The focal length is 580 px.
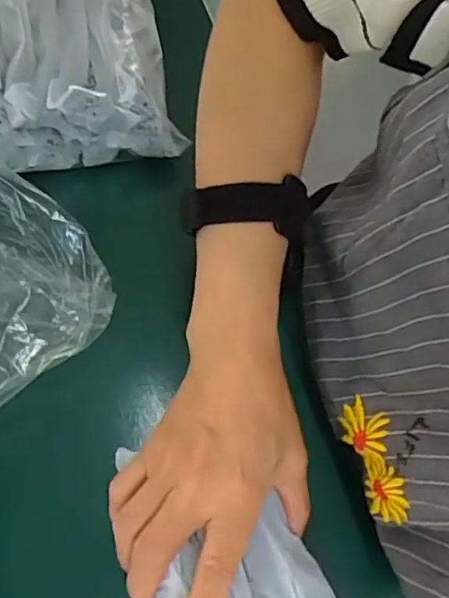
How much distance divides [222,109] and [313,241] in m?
0.104

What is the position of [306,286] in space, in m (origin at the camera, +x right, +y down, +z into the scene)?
(0.049, -0.008, 0.359)

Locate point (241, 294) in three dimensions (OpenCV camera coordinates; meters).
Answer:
(0.009, -0.002, 0.310)

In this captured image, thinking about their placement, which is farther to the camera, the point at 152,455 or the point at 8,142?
the point at 8,142

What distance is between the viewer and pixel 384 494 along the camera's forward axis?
0.980 ft

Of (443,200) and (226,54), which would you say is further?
(226,54)

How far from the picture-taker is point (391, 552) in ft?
0.994

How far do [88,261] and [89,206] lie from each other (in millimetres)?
156

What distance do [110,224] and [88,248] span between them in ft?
0.567

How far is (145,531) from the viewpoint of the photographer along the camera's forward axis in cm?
29.2

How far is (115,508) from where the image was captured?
0.308 meters

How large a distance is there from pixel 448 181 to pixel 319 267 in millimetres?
137

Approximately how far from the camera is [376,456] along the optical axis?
0.301 meters

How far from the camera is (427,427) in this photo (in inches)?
10.97

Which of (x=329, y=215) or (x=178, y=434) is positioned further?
(x=329, y=215)

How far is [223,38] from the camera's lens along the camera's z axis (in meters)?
0.334

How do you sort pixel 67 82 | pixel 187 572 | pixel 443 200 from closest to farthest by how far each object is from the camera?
pixel 443 200 < pixel 187 572 < pixel 67 82

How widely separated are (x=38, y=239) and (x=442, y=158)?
0.714 ft

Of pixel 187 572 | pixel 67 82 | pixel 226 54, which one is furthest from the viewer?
pixel 67 82

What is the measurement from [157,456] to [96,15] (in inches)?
12.31

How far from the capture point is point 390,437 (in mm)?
292

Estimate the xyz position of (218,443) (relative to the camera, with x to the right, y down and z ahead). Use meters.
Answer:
(-0.004, 0.074, 0.300)

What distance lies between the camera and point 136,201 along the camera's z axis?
0.485 meters
